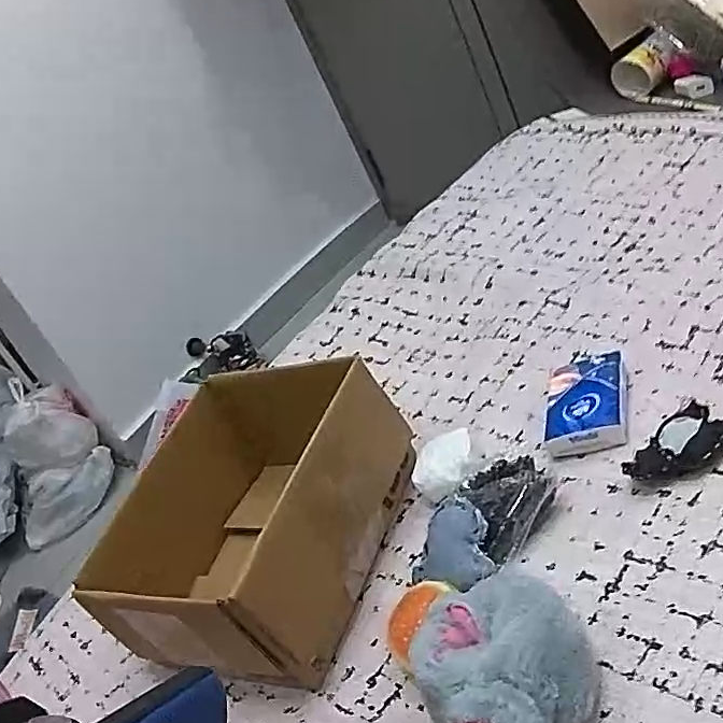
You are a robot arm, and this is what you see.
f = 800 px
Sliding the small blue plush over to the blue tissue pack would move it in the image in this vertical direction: up.
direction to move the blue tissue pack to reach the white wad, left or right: left
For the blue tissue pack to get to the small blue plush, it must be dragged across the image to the left.
